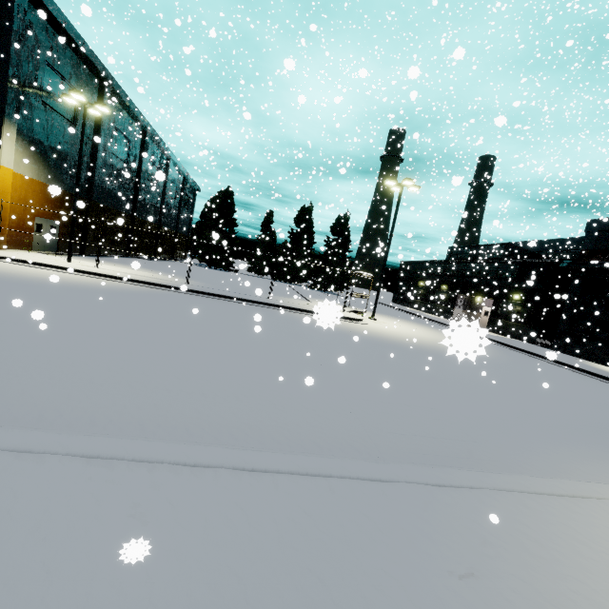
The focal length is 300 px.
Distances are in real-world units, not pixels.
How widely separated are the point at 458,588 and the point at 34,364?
702cm

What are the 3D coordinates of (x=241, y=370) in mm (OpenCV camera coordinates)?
(-1516, 1584, 7293)

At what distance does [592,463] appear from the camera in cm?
603

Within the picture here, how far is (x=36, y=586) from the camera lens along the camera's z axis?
1.98 metres

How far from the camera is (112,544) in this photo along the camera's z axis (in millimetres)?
2338

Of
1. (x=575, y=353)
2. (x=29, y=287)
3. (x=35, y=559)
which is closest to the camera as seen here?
(x=35, y=559)

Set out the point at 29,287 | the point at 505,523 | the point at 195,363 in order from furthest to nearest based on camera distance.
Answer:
the point at 29,287 → the point at 195,363 → the point at 505,523

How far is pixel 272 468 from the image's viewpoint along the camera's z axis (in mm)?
3535

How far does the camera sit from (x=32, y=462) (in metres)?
2.97

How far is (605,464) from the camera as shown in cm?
612

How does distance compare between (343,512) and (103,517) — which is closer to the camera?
(103,517)

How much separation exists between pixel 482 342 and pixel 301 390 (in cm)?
591

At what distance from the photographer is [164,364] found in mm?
6730

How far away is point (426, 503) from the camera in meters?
3.49

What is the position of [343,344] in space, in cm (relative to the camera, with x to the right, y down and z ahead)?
(161, 165, 1241)

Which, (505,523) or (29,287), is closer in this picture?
(505,523)

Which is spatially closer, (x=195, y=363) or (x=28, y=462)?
(x=28, y=462)

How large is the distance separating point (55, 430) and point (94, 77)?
33549mm

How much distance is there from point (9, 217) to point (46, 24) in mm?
12840

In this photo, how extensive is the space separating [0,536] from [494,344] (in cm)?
2634

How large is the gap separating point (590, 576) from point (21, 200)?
1160 inches

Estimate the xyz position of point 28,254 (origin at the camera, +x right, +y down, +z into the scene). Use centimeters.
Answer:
(-1755, -317, 1933)

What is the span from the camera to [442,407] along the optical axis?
748 centimetres
